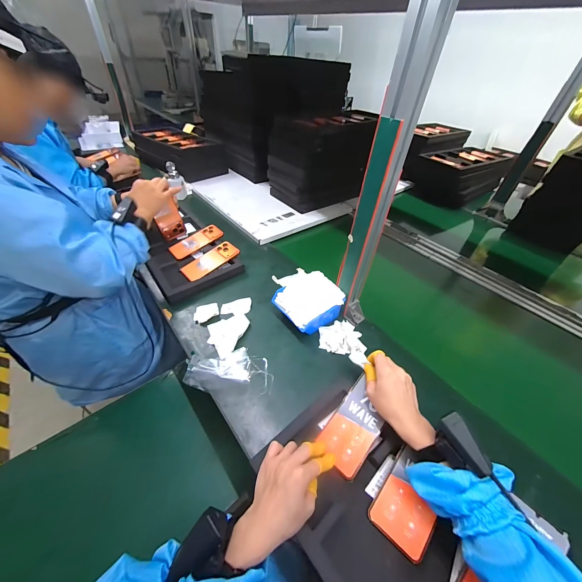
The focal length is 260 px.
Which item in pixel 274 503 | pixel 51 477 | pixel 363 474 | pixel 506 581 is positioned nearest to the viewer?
pixel 506 581

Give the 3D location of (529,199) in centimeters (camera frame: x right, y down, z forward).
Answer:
(89.8, -34.7, 97.1)

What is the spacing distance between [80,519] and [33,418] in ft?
2.428

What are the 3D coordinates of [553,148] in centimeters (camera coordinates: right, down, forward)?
(123.6, -67.0, 121.1)

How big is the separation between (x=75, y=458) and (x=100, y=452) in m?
0.048

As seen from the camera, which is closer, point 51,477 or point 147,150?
point 51,477

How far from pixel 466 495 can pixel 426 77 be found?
51.8 centimetres

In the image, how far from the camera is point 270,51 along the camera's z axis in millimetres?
2105

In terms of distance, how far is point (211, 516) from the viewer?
29.9 centimetres

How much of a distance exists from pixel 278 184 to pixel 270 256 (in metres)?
0.400

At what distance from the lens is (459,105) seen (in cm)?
209.0

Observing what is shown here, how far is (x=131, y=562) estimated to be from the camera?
1.062 feet

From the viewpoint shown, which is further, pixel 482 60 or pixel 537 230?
pixel 482 60

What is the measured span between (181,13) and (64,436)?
2.316 meters

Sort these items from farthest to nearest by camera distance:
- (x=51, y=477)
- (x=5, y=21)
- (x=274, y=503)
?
(x=51, y=477) > (x=5, y=21) > (x=274, y=503)

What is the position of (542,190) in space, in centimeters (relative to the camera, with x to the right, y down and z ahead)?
(90.6, -36.3, 92.8)

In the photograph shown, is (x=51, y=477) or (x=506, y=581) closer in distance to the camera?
(x=506, y=581)

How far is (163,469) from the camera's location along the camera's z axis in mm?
607

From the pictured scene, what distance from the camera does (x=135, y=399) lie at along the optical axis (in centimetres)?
68.5

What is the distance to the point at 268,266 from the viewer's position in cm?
77.4

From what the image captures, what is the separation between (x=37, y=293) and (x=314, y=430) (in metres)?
0.667

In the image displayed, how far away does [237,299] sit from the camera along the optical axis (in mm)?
667

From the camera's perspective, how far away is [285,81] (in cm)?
105.4
